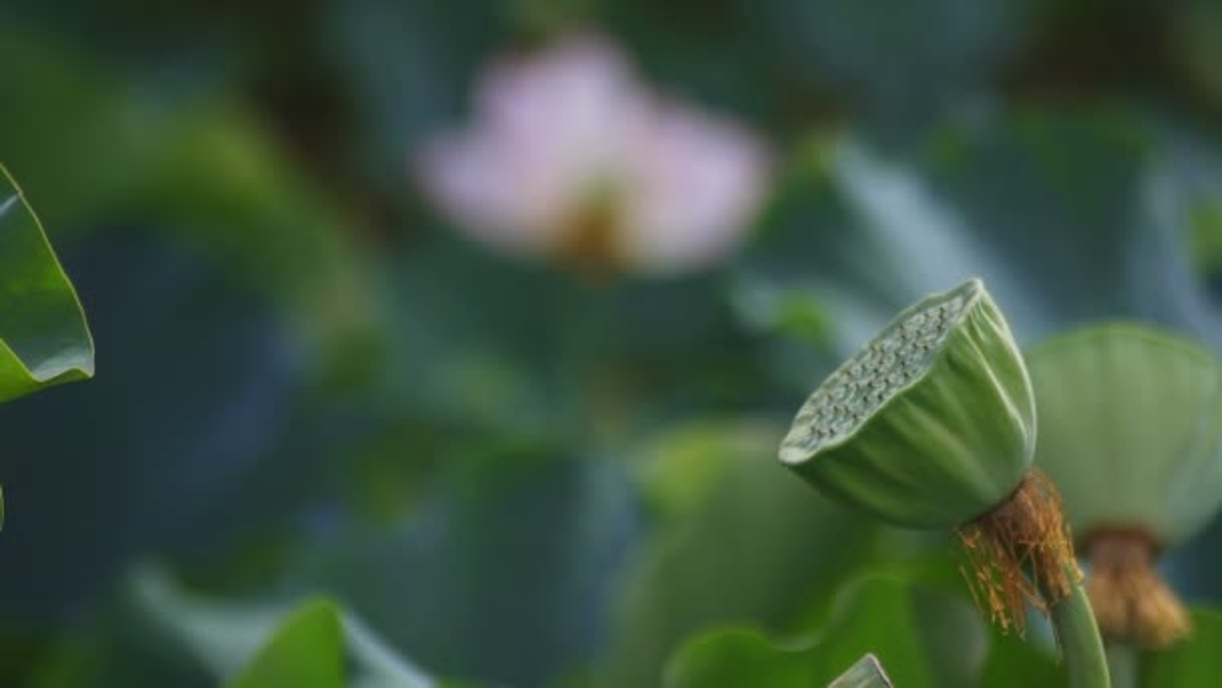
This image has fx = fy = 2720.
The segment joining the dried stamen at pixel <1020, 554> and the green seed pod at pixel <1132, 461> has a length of 12.4 centimetres.
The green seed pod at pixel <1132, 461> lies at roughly 104.7 centimetres from the camera.
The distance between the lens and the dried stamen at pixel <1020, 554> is 94.2 centimetres.
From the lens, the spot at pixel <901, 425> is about 89.5 centimetres away.
